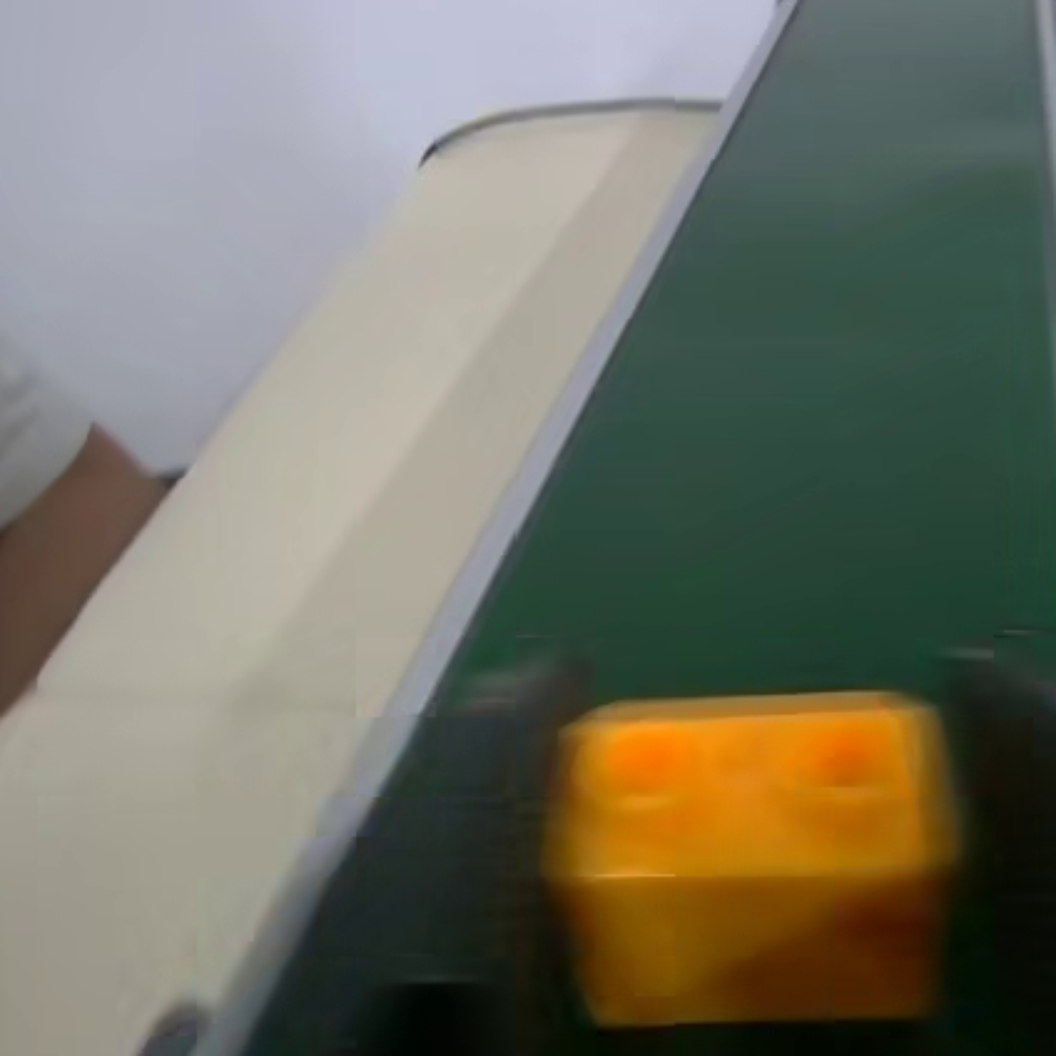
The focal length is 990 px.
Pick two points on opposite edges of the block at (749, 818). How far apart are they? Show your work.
True size: about 3.1 cm
Edge pixels: (746, 698), (755, 1021)
Size in the image = sqrt((755 - 746)^2 + (1021 - 698)^2) = 323 px
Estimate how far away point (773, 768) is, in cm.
9.1
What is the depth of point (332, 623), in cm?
24.4
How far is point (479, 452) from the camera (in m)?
0.29
